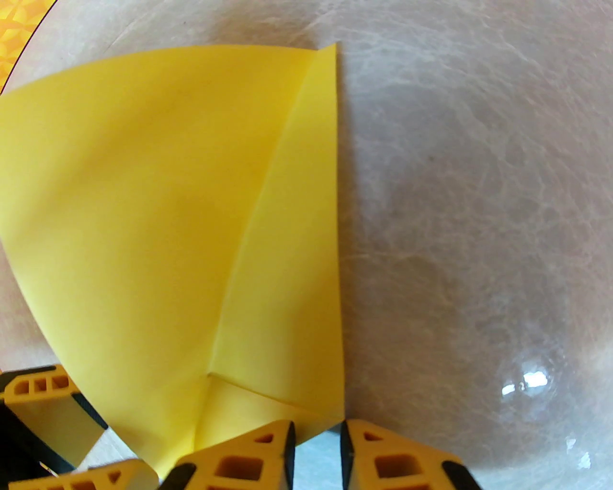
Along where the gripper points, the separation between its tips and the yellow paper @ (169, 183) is 3.1 centimeters.
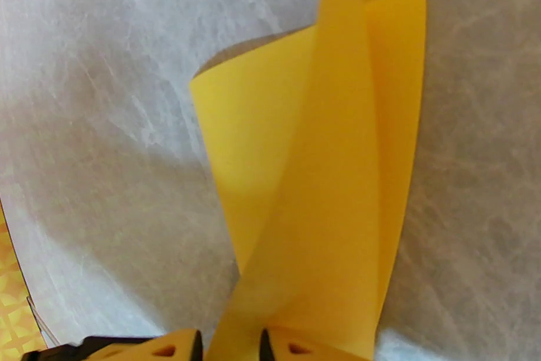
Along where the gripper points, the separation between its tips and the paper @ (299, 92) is 3.4 centimeters.
